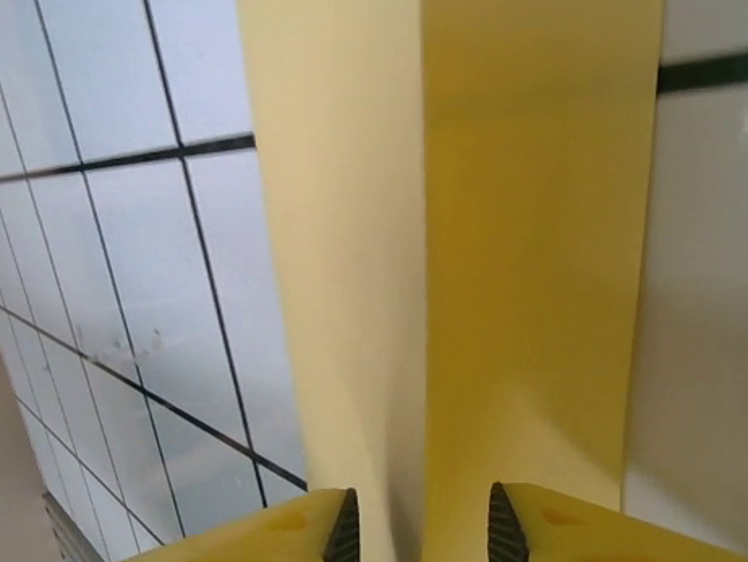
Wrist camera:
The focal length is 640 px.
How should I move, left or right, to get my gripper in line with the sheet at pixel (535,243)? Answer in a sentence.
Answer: The side of the gripper that the sheet at pixel (535,243) is on is the right.
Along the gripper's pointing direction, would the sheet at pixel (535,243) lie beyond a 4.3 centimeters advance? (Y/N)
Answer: N.
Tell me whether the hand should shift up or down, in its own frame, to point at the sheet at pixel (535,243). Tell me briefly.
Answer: It's up in the gripper's frame.
